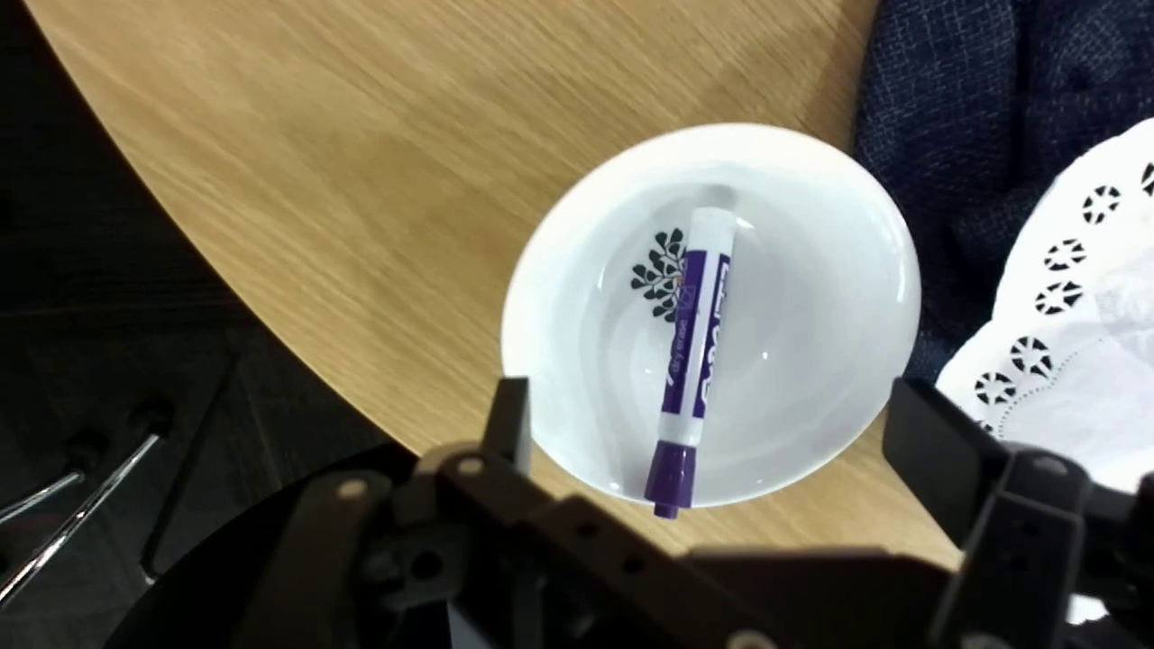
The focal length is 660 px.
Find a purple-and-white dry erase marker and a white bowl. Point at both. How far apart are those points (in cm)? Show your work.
Purple-and-white dry erase marker: at (715, 222), depth ≈ 24.2 cm
White bowl: at (823, 296), depth ≈ 25.9 cm
Difference across the image ≈ 5.3 cm
Depth difference = 25.9 − 24.2 = 1.7 cm
Straight-line distance = √(difference across the image² + depth difference²) = √(5.3² + 1.7²) = 5.6 cm
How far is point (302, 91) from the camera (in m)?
0.24
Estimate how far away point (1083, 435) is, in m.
0.23
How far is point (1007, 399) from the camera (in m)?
0.23
